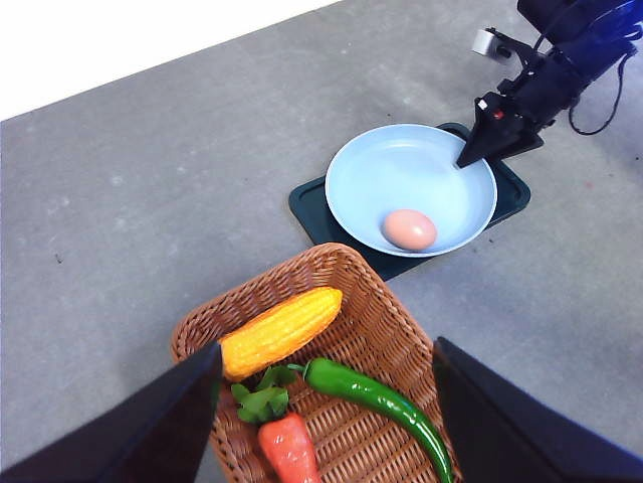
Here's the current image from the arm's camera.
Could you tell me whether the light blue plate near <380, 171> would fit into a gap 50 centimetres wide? yes
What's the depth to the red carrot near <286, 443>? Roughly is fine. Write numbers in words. thirty-seven centimetres
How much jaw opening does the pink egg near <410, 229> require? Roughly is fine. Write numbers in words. six centimetres
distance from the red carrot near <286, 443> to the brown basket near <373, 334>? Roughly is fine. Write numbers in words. thirteen centimetres
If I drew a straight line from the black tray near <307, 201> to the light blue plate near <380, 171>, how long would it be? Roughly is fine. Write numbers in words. eleven centimetres
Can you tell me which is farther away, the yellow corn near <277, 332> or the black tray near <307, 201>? the black tray
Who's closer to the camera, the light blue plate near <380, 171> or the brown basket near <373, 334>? the brown basket
